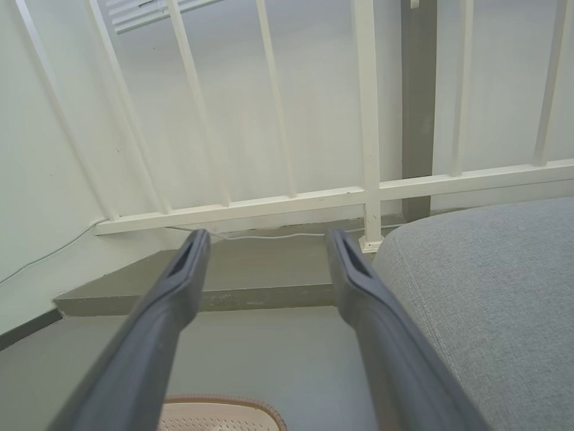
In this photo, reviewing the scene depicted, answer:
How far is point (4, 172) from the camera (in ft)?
2.304

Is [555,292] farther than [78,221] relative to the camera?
No

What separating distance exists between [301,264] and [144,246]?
22.79 inches

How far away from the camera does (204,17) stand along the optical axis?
813 mm

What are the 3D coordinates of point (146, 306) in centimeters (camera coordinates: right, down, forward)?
(-3.6, 2.4, 7.2)

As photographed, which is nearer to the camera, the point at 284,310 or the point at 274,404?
the point at 274,404

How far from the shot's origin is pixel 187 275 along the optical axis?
8.2 centimetres

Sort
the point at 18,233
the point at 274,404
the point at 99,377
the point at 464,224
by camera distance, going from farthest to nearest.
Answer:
the point at 18,233
the point at 274,404
the point at 464,224
the point at 99,377

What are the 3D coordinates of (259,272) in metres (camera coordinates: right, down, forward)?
(-0.077, 0.162, 0.836)

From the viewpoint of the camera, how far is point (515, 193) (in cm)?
93.0

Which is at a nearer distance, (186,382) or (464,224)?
(464,224)

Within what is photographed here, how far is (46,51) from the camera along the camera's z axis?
2.300 ft

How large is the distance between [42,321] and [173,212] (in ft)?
1.844

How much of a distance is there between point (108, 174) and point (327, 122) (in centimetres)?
71.2

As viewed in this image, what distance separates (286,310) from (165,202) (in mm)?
465

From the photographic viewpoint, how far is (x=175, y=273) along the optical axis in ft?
0.280

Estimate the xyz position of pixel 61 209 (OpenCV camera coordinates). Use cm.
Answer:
(-68.0, -1.9, 81.5)

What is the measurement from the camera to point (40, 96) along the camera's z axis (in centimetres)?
71.7

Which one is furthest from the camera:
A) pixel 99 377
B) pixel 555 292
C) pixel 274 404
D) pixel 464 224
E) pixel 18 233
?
pixel 18 233

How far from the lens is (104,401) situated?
5.0 centimetres

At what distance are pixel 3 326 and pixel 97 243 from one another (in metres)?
0.360

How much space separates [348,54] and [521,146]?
0.513 metres

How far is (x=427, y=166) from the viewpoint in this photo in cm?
92.2
